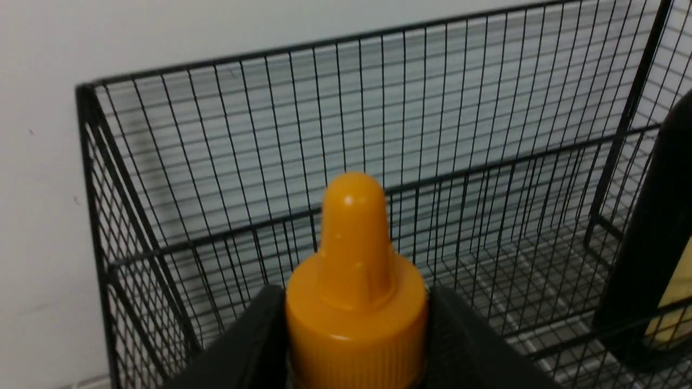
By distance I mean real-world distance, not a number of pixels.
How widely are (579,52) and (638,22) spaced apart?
0.05 metres

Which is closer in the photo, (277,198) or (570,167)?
(277,198)

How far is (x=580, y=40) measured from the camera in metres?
0.33

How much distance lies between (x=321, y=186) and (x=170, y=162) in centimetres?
9.9

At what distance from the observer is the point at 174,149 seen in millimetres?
278

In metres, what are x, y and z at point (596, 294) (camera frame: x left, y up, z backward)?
(-0.210, -0.080, -0.416)

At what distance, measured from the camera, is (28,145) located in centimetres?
25.4

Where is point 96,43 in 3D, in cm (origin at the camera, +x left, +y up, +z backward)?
(12.1, 7.5, -23.5)

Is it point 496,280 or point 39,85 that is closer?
point 39,85

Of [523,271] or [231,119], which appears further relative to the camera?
[523,271]

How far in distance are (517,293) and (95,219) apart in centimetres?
34.1

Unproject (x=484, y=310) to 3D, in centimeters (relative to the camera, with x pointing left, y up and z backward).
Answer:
(-11.4, -9.2, -40.8)

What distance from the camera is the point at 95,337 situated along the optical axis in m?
0.35

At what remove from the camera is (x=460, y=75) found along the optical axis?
0.32m

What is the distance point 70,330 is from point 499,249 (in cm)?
35.9

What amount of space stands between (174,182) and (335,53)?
12.1 centimetres

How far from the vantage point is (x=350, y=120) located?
1.012ft

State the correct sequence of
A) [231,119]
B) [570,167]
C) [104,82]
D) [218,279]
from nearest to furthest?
[104,82]
[231,119]
[218,279]
[570,167]

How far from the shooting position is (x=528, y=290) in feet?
1.38

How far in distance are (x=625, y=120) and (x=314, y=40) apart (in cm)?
27.3

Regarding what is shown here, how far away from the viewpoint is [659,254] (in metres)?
0.28

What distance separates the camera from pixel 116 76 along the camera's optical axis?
0.24 m

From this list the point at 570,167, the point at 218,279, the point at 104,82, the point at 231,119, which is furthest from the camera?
the point at 570,167
